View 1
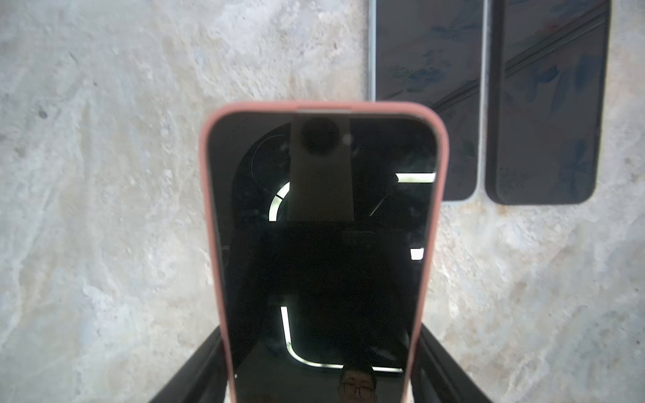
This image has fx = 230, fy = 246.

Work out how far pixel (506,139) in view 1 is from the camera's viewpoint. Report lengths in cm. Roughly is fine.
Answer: 15
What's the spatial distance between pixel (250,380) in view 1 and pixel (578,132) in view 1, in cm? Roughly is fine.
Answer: 24
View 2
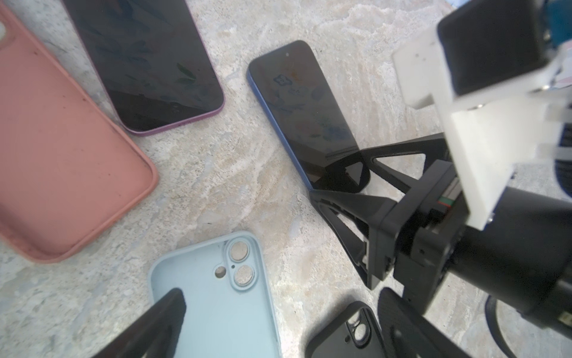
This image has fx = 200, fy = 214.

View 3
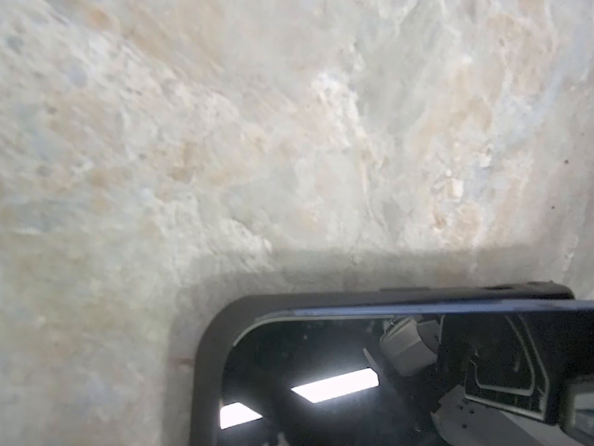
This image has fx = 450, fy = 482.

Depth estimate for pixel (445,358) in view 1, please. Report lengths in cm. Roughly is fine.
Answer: 7
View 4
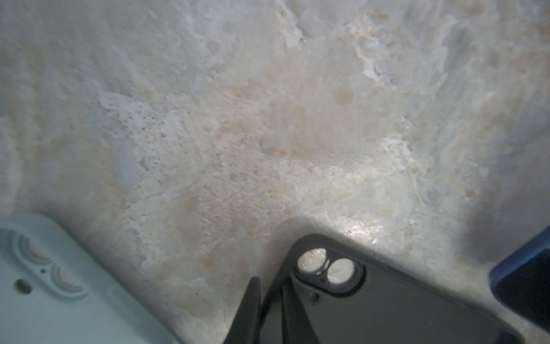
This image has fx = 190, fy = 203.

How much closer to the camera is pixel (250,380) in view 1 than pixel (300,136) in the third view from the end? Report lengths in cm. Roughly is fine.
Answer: 10
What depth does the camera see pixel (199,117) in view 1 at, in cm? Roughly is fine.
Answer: 15
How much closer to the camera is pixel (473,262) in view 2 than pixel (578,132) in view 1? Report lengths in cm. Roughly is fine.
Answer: 5
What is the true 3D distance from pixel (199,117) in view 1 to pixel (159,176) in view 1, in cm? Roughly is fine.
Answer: 4
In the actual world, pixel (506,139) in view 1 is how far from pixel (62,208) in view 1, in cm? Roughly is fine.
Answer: 30
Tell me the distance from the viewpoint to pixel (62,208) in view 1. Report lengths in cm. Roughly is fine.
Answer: 15
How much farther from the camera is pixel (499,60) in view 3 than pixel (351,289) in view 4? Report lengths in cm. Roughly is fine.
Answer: 5
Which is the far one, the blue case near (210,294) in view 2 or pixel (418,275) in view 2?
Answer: blue case near (210,294) in view 2
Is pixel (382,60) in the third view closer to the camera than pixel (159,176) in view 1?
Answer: Yep.
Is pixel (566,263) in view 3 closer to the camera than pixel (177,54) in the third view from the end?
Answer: Nope.
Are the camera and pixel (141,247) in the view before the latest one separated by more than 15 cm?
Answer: Nope.
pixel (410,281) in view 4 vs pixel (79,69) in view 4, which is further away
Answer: pixel (410,281) in view 4
